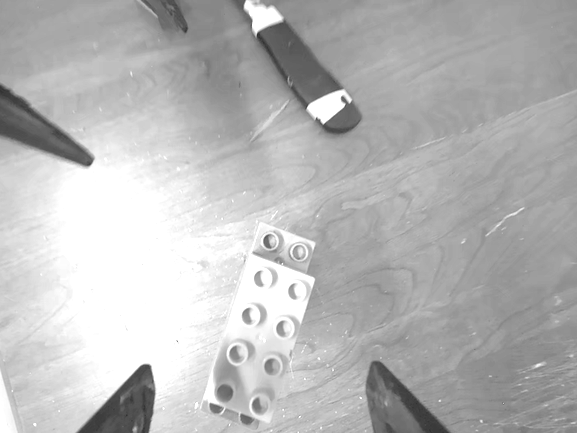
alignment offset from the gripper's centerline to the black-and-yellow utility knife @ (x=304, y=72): right by 39 mm, up by 91 mm
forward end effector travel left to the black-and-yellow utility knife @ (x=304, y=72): 241 mm
